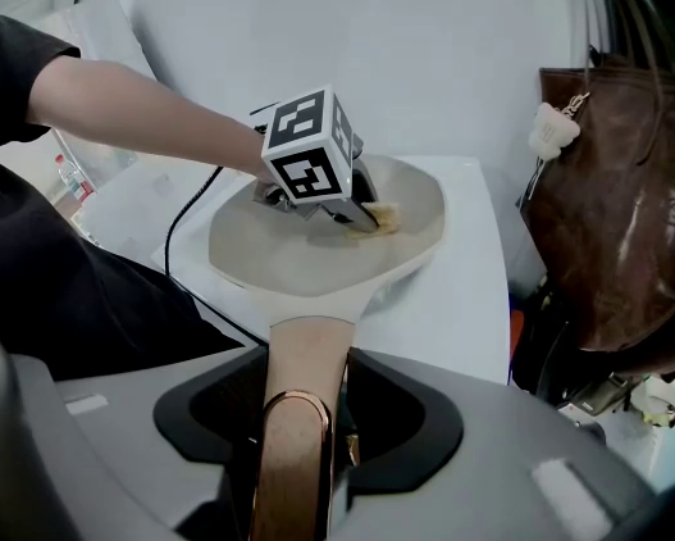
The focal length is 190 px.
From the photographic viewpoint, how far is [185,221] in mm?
473

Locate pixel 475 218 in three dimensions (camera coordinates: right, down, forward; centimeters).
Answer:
(18.6, -6.5, 22.9)

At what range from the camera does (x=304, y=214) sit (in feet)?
0.740

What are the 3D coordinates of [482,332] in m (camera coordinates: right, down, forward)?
(0.134, 0.058, 0.158)

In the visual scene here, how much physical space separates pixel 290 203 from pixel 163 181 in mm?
512

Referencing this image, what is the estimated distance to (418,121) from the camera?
310mm

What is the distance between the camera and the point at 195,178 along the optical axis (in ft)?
1.560

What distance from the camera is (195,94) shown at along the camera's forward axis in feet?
1.207

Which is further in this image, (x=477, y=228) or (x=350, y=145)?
(x=477, y=228)

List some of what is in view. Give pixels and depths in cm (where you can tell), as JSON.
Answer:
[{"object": "pan", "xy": [284, 262]}, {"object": "scrubber", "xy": [382, 221], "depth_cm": 27.6}]

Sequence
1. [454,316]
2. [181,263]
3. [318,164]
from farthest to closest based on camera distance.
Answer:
1. [181,263]
2. [454,316]
3. [318,164]

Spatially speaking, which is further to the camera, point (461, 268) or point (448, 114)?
point (448, 114)

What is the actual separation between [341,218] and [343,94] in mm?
306

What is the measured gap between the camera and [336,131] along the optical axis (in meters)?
0.134

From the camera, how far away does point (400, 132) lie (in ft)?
1.121

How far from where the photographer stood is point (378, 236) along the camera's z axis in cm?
28.7

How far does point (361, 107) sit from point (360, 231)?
282 millimetres

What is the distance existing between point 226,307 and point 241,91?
550mm
